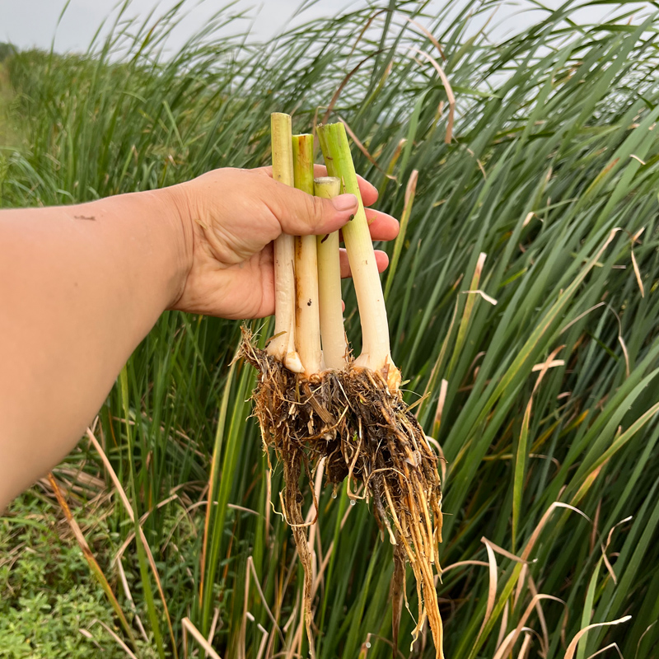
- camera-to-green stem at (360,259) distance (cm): 37.1
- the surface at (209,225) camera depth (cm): 38.2
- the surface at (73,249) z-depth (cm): 30.1
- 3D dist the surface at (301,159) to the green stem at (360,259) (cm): 5.8
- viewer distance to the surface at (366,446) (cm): 36.6
